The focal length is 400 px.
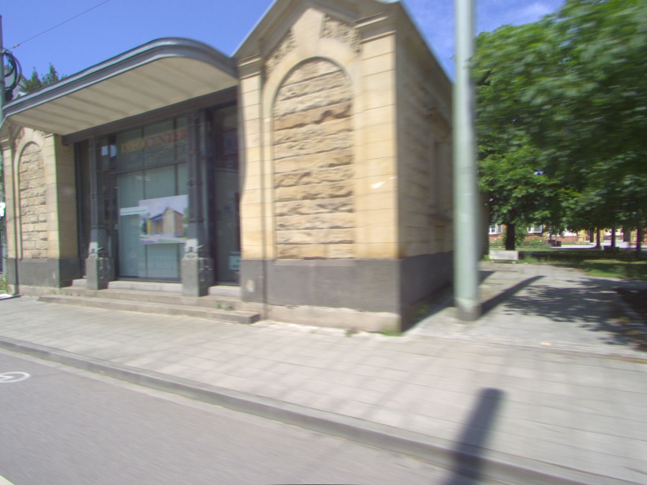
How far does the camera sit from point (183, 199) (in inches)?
341

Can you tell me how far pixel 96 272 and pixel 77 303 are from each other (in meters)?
0.81

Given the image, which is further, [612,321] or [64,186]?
[64,186]

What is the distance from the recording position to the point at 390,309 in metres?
5.69

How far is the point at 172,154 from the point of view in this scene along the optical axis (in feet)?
28.9

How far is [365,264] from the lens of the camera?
588 cm

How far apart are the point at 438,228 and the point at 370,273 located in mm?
2789

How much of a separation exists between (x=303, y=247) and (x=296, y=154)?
4.88 ft

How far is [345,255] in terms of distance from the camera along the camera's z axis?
6174mm

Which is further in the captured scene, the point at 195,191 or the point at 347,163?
the point at 195,191

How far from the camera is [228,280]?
28.0ft

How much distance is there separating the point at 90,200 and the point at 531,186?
16445 millimetres

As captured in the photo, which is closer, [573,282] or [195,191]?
[195,191]

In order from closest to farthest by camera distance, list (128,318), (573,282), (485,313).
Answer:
(485,313) < (128,318) < (573,282)

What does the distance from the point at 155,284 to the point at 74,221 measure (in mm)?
3735

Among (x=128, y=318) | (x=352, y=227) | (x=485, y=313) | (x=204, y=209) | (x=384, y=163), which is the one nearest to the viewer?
(x=384, y=163)

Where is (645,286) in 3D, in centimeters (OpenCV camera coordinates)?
(722, 96, 908)

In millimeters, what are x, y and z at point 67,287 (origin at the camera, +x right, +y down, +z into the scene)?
(-6647, 1127, 10112)

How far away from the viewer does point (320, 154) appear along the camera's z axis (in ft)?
21.0

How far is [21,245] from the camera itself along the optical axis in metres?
11.3

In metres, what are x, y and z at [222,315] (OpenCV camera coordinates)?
(-1.78, 1.24, 6.88)

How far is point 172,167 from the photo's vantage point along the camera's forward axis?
907 centimetres

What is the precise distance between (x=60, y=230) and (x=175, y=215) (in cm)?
379
